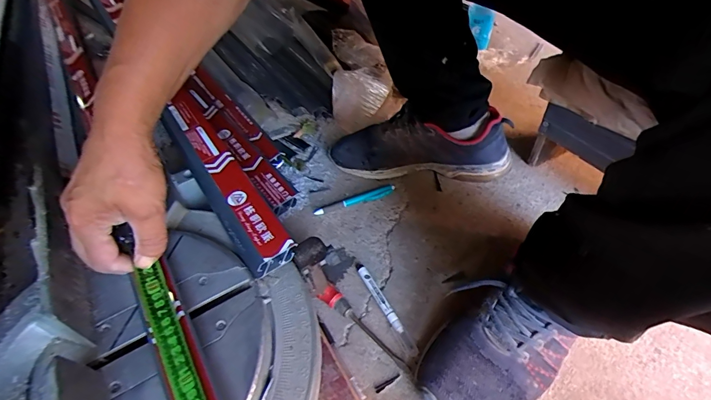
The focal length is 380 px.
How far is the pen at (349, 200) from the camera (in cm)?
59.6
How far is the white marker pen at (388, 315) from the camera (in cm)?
47.9
